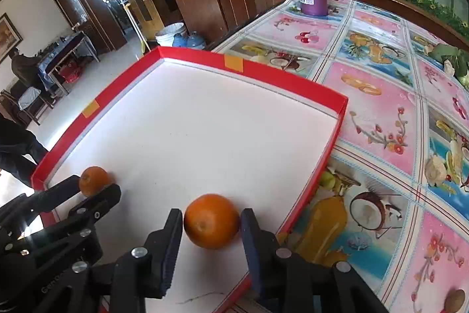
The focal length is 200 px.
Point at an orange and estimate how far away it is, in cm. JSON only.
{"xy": [95, 178], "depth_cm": 15.9}
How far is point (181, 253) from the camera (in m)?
0.134
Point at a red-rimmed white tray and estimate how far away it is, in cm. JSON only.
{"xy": [187, 124], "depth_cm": 19.4}
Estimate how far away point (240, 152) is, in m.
0.165
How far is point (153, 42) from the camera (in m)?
1.947
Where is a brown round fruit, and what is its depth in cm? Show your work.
Location: (211, 221)
Edges: (191, 241), (230, 202)
Span in the image = sqrt((230 - 191)^2 + (241 - 202)^2) = 55 px
True span ≈ 3.5 cm
Depth = focal length * true span / span in the image = 200 * 3.5 / 55 = 12.7 cm
